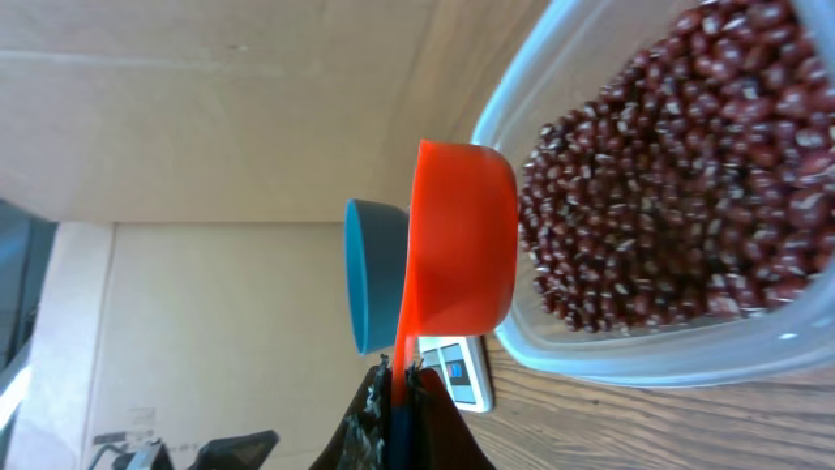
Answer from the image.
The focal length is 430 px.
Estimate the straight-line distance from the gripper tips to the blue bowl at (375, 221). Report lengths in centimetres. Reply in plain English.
Distance is 31.1 cm.
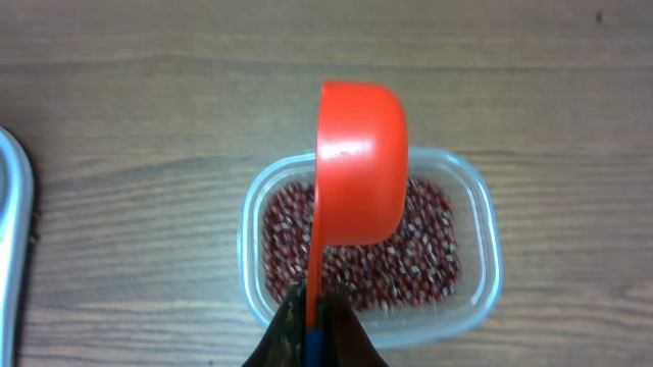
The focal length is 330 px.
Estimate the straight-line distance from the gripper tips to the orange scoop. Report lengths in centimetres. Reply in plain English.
Distance is 4.5 cm.
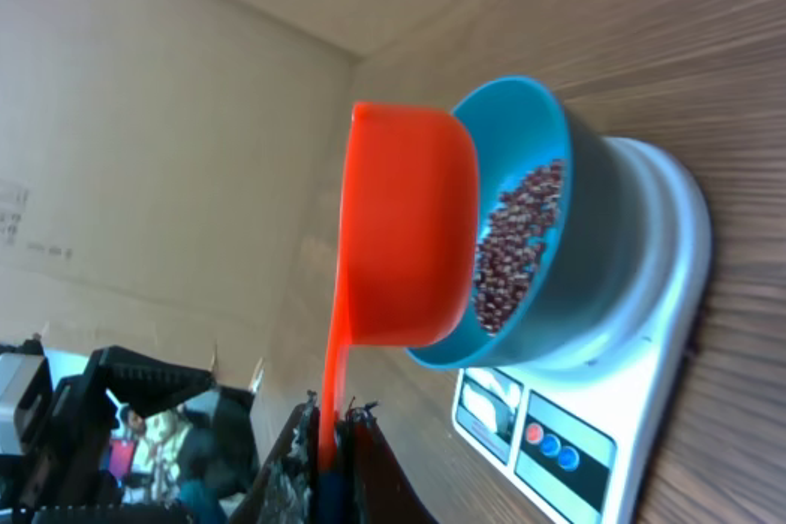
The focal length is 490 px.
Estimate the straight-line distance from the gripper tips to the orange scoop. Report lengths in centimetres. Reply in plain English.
Distance is 3.8 cm.
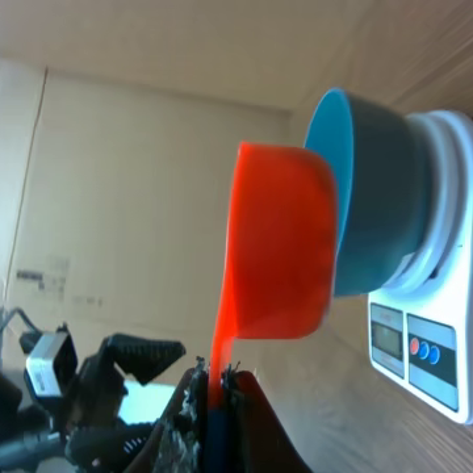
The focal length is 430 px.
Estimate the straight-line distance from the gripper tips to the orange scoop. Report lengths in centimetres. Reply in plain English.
Distance is 4.2 cm.
